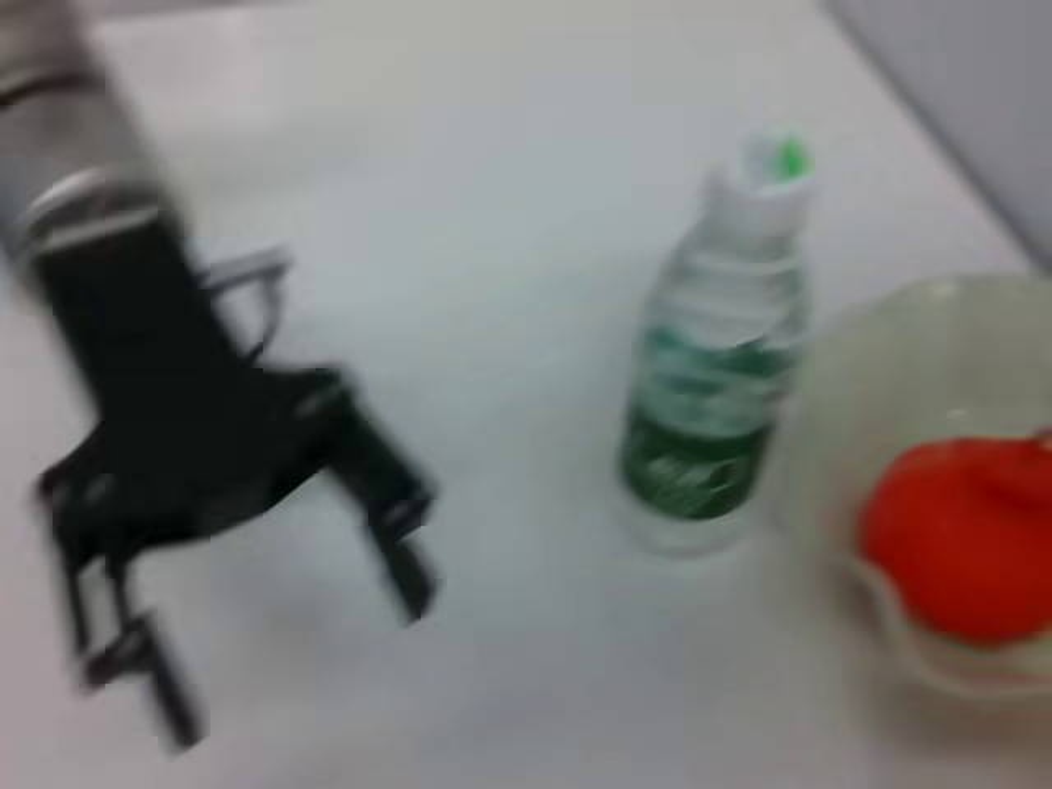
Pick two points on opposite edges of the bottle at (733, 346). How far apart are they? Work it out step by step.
True size ≈ 5.7 cm
Edge pixels: (642, 317), (795, 366)
Size in the image = sqrt((795 - 642)^2 + (366 - 317)^2) = 161 px
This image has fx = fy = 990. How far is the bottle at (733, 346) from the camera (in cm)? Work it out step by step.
Distance = focal length * true size / size in the image = 990 * 5.7 / 161 = 35.0 cm
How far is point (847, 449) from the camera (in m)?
0.414
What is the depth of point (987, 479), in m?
0.370
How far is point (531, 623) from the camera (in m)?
0.400
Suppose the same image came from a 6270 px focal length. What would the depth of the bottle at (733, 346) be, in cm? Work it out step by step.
Distance = focal length * true size / size in the image = 6270 * 5.7 / 161 = 222.0 cm
